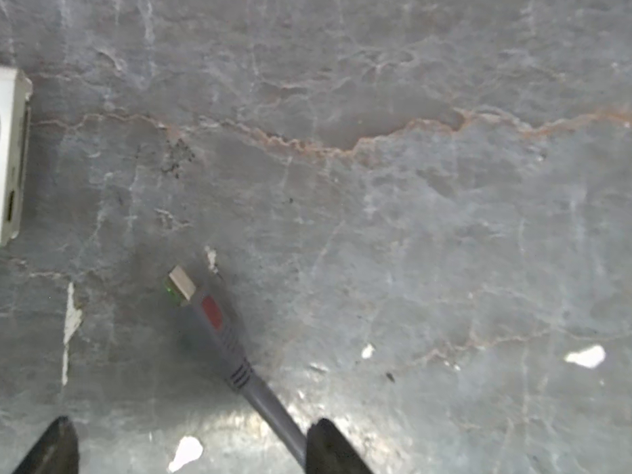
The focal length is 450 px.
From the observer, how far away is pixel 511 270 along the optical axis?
14.7 centimetres

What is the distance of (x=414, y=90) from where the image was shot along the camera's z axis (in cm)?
13.0

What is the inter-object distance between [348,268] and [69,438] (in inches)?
3.11

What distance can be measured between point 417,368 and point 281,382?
0.038 meters

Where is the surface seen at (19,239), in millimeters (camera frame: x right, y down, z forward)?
(-75, 2, 103)

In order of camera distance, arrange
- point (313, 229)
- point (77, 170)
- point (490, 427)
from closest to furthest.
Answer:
1. point (77, 170)
2. point (313, 229)
3. point (490, 427)

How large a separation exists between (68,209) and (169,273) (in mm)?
31

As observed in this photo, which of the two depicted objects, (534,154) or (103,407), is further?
(534,154)

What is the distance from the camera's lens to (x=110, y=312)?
11.4 centimetres

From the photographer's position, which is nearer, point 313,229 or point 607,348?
point 313,229

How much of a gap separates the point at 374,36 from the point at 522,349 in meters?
0.092

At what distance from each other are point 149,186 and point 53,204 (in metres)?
0.025

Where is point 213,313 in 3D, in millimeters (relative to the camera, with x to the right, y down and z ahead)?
(-27, 19, 120)

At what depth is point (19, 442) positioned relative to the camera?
11.2 centimetres

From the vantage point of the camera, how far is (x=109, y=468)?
4.75 inches

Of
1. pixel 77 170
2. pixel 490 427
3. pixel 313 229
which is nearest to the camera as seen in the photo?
pixel 77 170

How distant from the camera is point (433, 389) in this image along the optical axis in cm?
14.6

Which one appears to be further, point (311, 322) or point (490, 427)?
point (490, 427)

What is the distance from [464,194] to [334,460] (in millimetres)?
79

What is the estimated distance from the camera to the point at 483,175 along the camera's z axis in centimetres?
14.0

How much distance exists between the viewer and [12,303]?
105mm

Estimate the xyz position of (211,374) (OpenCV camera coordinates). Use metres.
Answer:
(-0.029, 0.035, 0.125)

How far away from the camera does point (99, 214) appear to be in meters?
0.109
